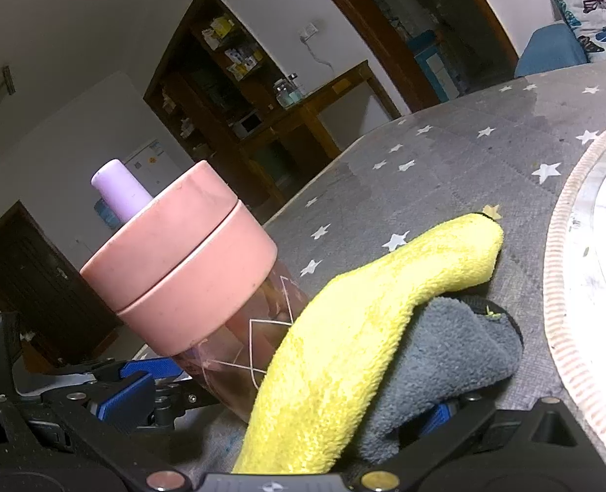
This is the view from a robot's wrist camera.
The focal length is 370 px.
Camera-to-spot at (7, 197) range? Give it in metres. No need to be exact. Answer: 3.3 m from the camera.
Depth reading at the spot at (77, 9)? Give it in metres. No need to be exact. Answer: It's roughly 2.4 m from the lens.
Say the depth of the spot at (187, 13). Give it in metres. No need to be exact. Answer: Estimated at 3.0 m.
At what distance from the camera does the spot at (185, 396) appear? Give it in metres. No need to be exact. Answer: Its depth is about 0.2 m.
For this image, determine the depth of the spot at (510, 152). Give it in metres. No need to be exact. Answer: It's 0.3 m away.
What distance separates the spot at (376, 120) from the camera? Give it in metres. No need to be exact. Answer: Maybe 2.7 m.
